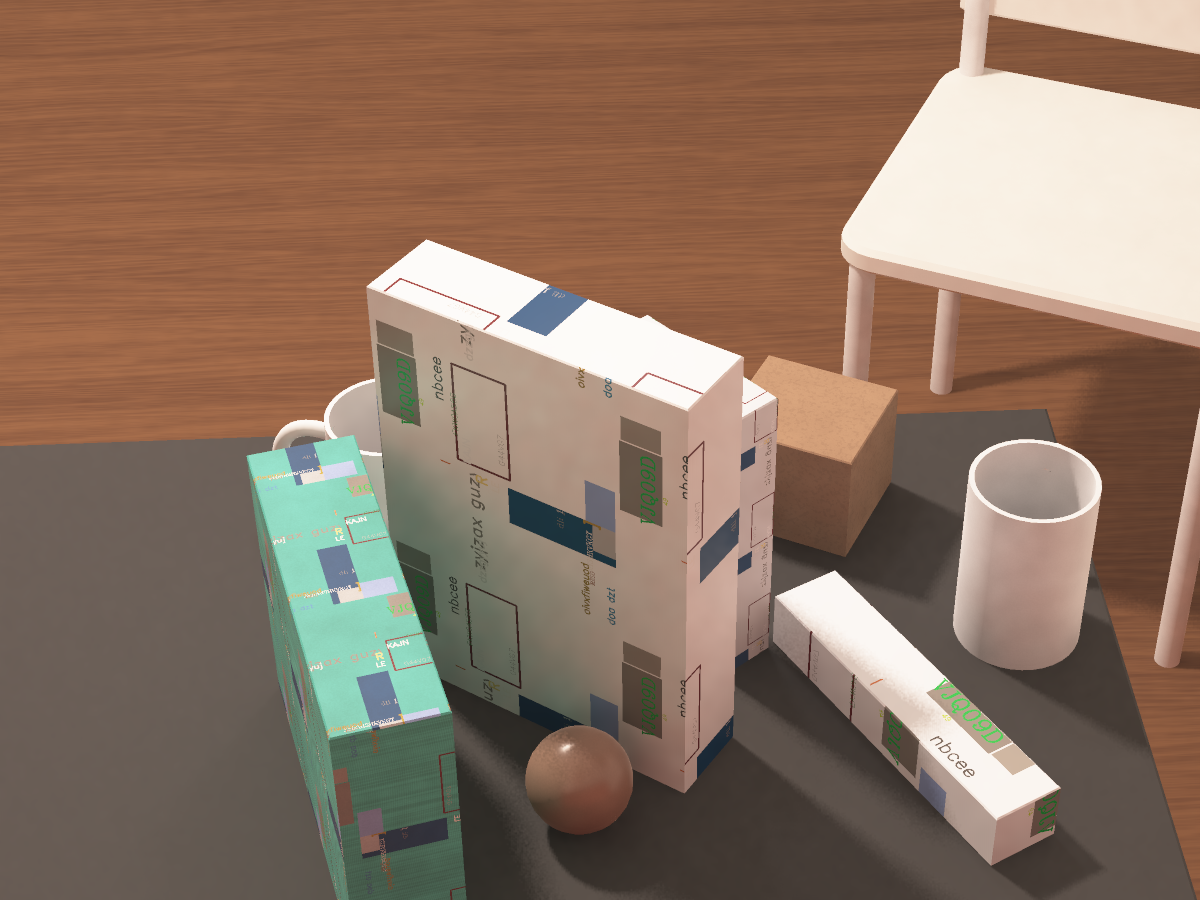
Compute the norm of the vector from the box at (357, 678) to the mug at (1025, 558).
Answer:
0.40 m
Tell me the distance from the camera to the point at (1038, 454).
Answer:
1.32 m
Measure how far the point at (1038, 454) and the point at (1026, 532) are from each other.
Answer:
0.07 m
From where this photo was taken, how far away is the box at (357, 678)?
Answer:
1.09 m
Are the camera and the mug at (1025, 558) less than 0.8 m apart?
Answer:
no
